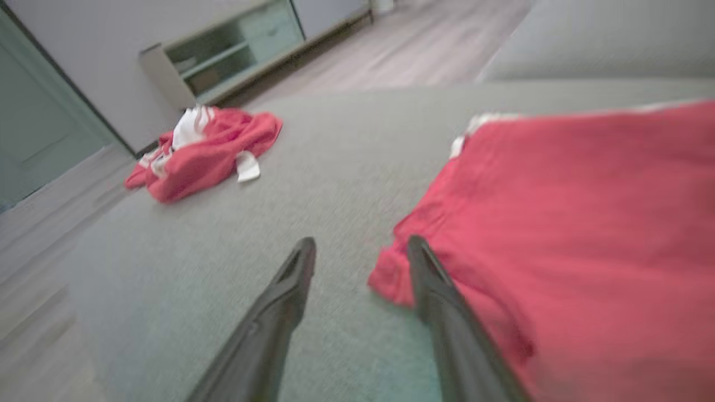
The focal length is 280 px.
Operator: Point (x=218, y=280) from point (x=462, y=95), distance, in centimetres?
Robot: 30.6 centimetres
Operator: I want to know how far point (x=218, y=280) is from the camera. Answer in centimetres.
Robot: 22.1 centimetres
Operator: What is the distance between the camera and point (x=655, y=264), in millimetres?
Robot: 87 millimetres
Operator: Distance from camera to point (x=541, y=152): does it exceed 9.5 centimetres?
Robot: yes
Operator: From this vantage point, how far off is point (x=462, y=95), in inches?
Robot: 11.9 inches
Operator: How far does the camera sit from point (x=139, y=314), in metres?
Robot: 0.237 metres
